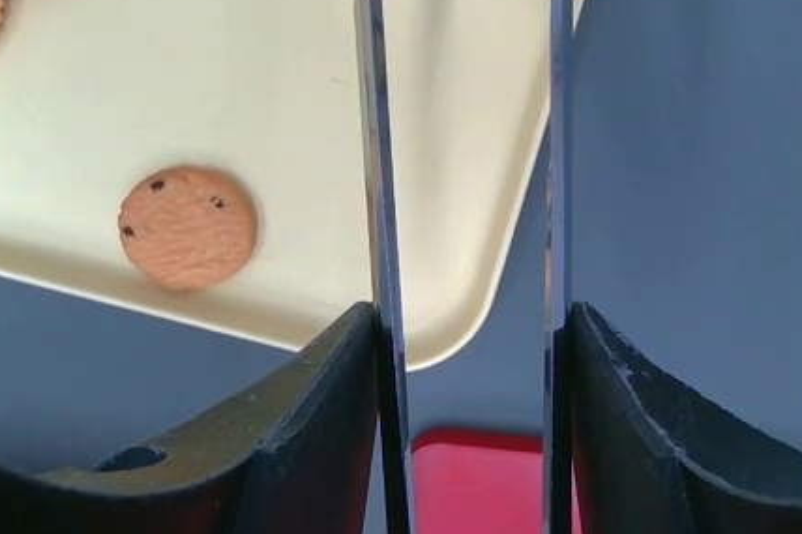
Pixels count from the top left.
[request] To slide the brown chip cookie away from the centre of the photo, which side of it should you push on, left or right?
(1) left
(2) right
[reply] 2
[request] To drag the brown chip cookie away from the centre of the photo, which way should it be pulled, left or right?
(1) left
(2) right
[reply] 1
